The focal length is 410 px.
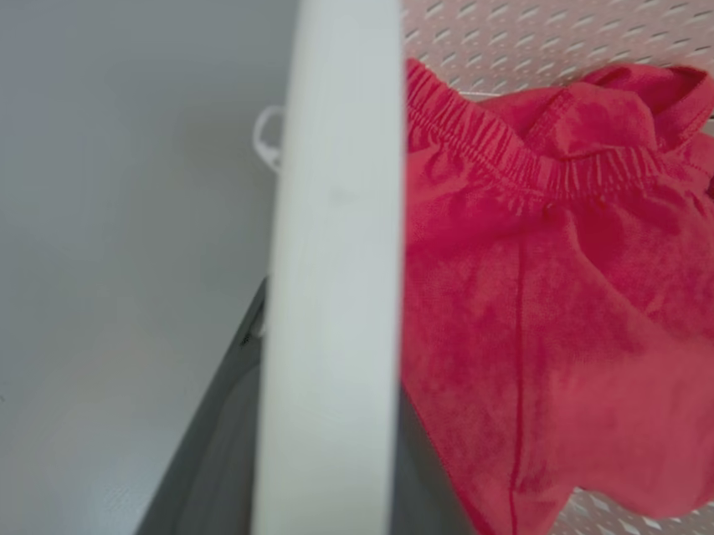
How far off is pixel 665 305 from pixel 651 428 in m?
0.036

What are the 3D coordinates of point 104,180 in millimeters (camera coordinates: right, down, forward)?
(-118, -41, 176)

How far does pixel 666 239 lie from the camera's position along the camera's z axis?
0.134 metres

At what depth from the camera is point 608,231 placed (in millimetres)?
139

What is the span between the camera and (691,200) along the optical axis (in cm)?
14.0

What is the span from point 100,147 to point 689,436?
0.811ft

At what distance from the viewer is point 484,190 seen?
0.145 m

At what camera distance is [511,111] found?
0.512 ft

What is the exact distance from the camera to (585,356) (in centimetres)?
12.6

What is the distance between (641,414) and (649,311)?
2.9 cm

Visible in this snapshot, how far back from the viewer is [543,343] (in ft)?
0.424

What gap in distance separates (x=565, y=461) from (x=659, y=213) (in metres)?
0.079

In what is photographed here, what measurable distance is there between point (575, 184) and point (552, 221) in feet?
0.055

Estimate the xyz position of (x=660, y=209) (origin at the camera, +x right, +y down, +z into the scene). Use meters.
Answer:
(0.091, -0.018, 0.137)

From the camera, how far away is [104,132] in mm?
175

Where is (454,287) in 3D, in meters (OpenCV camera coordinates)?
(0.031, 0.006, 0.139)

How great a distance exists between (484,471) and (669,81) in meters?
0.153

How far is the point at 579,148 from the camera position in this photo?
0.151 meters
